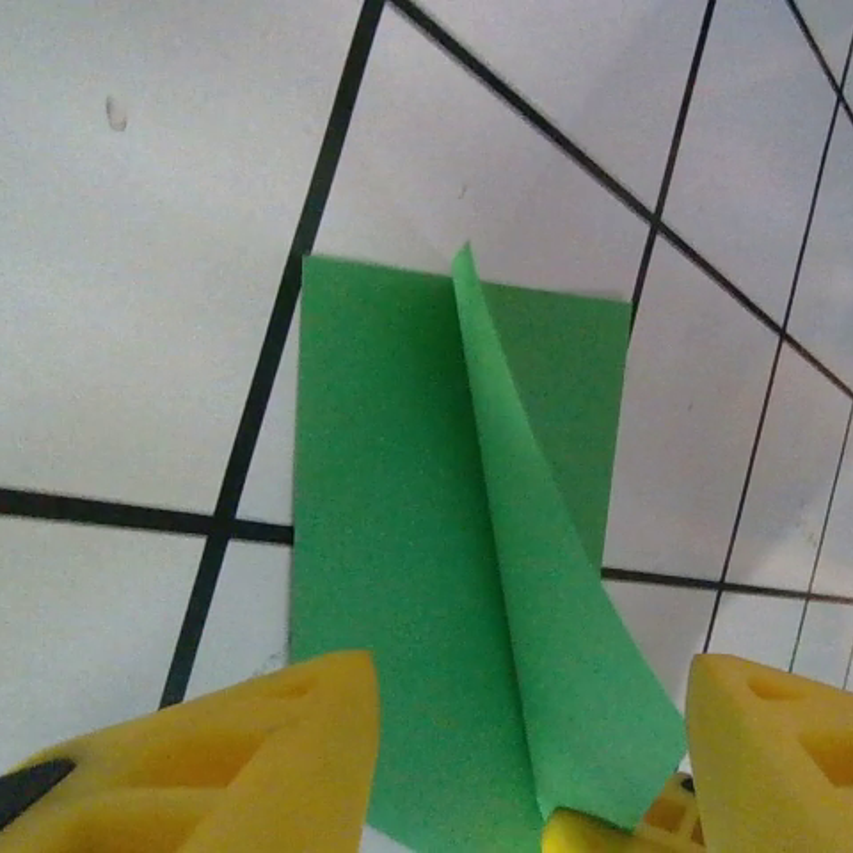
Estimate the left/right move needed to align the gripper with the sheet near column 420, row 535. -> 2.3 cm to the left
Is the sheet near column 420, row 535 still farther away than 7 cm along the line the tool tip is pointing? -> nope
